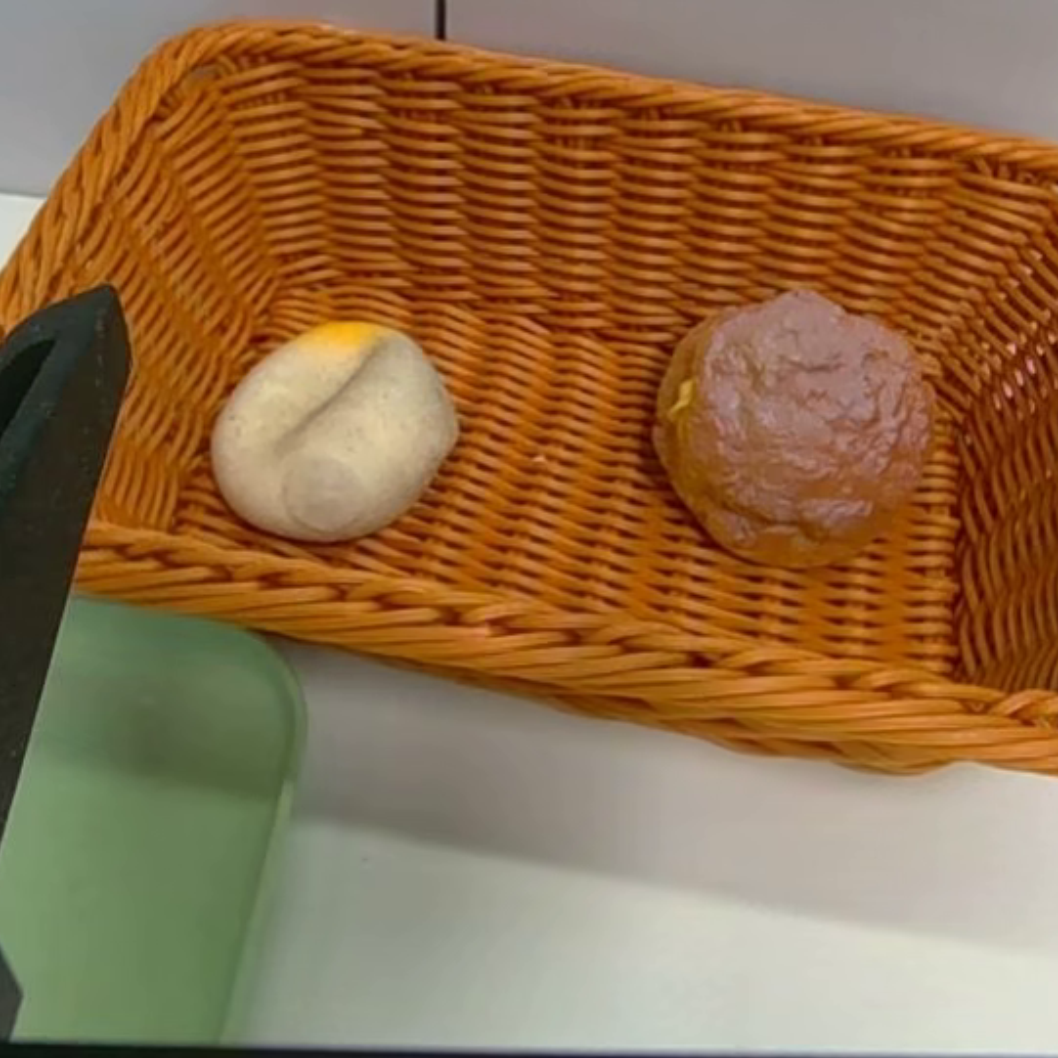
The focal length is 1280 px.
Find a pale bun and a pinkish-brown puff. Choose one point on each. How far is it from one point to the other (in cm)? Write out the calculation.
Pale bun: at (333, 431), depth ≈ 33.7 cm
Pinkish-brown puff: at (796, 419), depth ≈ 32.6 cm
Gap in the image plane ≈ 12.0 cm
Depth gap = 33.7 - 32.6 = 1.1 cm
Straight-line distance = √(gap in the image plane² + depth gap²) = √(12.0² + 1.1²) = 12.1 cm
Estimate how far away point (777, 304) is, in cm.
34.7
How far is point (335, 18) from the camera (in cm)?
39.2
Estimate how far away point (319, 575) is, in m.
0.268
